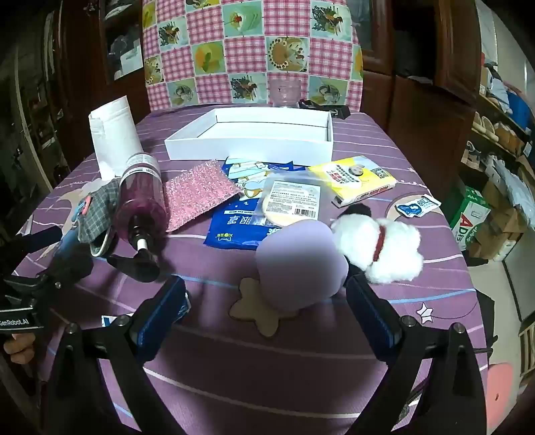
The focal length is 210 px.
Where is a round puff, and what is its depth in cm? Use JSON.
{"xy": [288, 203], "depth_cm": 19.4}
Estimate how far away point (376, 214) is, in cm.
20.0
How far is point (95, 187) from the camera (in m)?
0.292
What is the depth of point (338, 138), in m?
0.354
